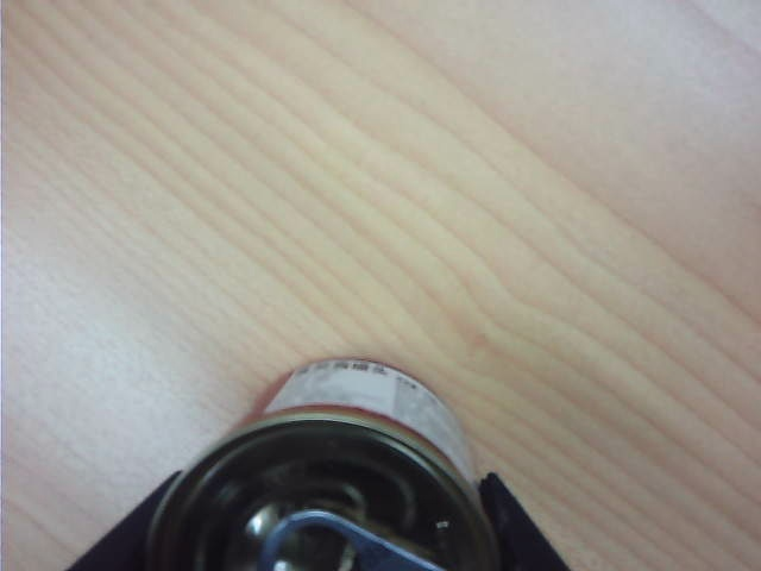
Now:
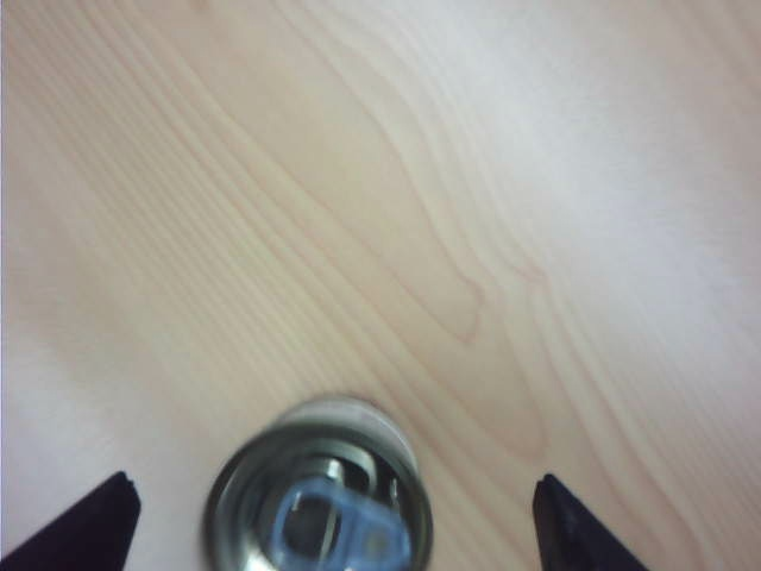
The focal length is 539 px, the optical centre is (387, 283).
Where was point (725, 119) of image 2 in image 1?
out of view
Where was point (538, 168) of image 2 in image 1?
out of view
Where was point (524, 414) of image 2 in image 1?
out of view
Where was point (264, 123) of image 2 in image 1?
out of view
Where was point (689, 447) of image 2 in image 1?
out of view
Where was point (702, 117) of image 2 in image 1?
out of view
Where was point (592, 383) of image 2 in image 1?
out of view
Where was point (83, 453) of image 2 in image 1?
out of view
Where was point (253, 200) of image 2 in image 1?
out of view
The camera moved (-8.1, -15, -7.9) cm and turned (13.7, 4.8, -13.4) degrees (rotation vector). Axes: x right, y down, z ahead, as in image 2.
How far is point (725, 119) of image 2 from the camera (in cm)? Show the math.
Same point in image 1: out of view, so can't triangulate
Depth by eye ≈ 22.1 cm
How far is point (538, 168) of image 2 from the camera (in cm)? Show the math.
Same point in image 1: out of view, so can't triangulate
Depth by eye ≈ 21.7 cm
